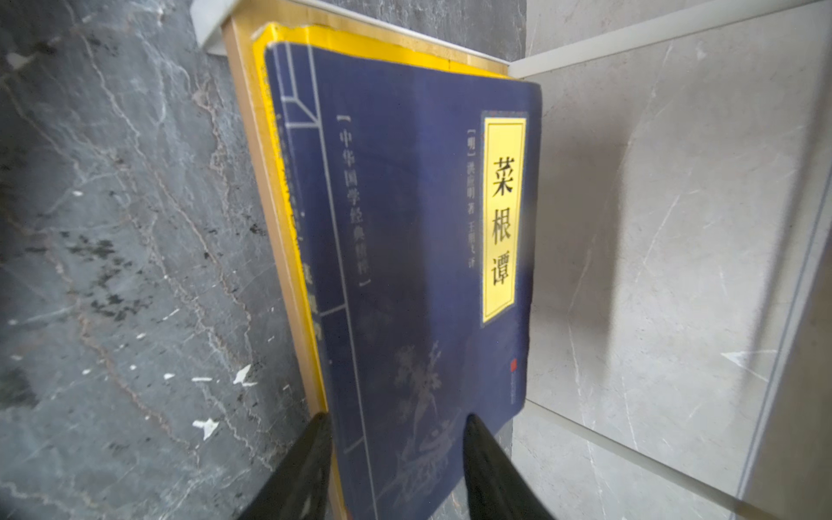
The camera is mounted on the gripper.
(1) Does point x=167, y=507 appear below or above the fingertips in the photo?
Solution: below
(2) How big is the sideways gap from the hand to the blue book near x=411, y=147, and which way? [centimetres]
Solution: 0.7 to the right
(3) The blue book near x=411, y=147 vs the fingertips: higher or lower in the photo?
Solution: higher
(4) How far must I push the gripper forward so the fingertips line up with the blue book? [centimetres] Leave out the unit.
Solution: 5.1
